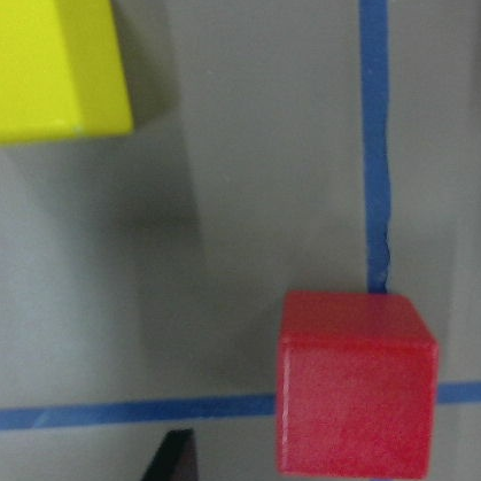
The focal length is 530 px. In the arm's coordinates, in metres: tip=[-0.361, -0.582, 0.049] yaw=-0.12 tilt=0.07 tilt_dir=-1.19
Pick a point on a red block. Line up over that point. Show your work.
Red block: at (358, 385)
Spot straight below the gripper: (352, 431)
Gap right in the image ~ 0.001 m
Gap up in the image ~ 0.015 m
Image right, in the arm's axes = (cos(yaw), sin(yaw)) = (cos(-0.12), sin(-0.12)) = (0.993, -0.120)
Image up, in the arm's axes = (-sin(yaw), cos(yaw)) = (0.120, 0.993)
Move = gap right * image right + gap up * image up = 0.001 * (0.993, -0.120) + 0.015 * (0.120, 0.993) = (0.003, 0.015) m
New position = tip + move = (-0.361, -0.582) + (0.003, 0.015) = (-0.358, -0.567) m
Length of the move = sqrt(0.003**2 + 0.015**2) = 0.015 m
Lined up to begin with (within 0.02 m)? 0.015 < 0.02, so yes
